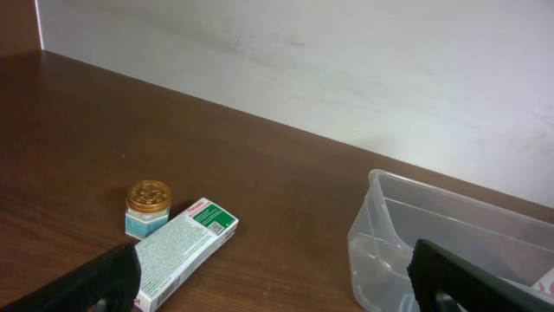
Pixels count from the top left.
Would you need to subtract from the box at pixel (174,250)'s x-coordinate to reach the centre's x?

no

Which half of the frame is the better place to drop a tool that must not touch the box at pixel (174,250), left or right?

right

